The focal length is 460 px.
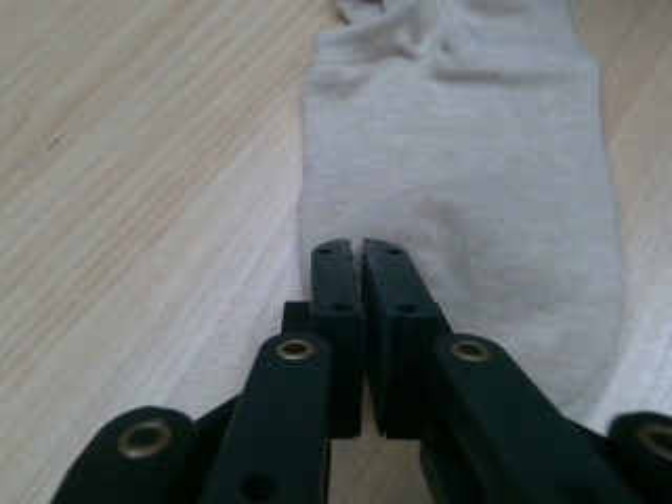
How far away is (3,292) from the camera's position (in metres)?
0.133

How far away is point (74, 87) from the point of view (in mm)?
167

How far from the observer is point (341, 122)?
0.439 ft

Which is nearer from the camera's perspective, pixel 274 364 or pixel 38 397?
pixel 274 364

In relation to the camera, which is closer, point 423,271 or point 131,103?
point 423,271

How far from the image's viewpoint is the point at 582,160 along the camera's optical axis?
0.419ft

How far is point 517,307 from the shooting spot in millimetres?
96

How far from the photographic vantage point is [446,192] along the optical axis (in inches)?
4.29

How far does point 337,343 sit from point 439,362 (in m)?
0.017

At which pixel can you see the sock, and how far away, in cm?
(465, 158), 11.5 cm

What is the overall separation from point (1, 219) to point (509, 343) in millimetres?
157

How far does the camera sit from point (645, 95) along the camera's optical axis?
135 mm

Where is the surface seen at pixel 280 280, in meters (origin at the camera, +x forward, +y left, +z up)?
(0.124, 0.015, -0.008)

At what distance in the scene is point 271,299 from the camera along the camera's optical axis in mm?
122

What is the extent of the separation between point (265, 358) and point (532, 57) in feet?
0.414

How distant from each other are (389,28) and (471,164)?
62 millimetres

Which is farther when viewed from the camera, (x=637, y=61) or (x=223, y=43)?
(x=223, y=43)

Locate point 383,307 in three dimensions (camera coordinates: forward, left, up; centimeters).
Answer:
(7.8, -0.8, -0.9)
